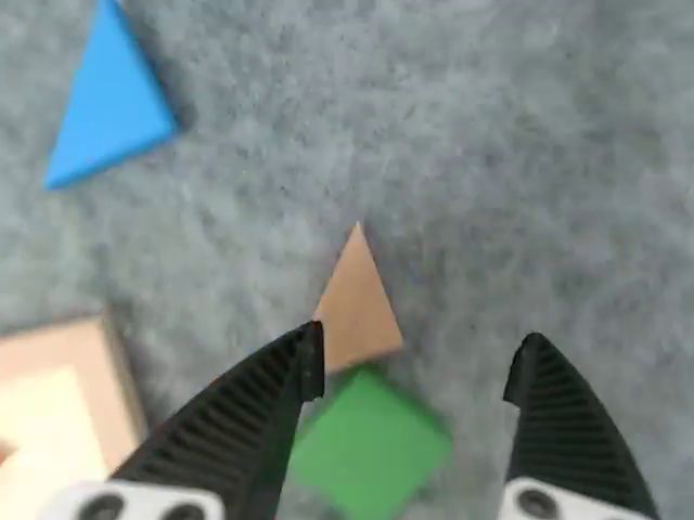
| point (542,463) depth from viewpoint | 3.2 inches |
| estimated depth of point (553,72) | 5.7 inches |
| point (34,259) distance from lens | 5.6 inches |
| point (37,243) camera range | 5.6 inches |
| closest between point (647,467) and point (563,23) | point (563,23) |
| 3D distance between point (37,243) and point (34,259) | 0.2 inches |
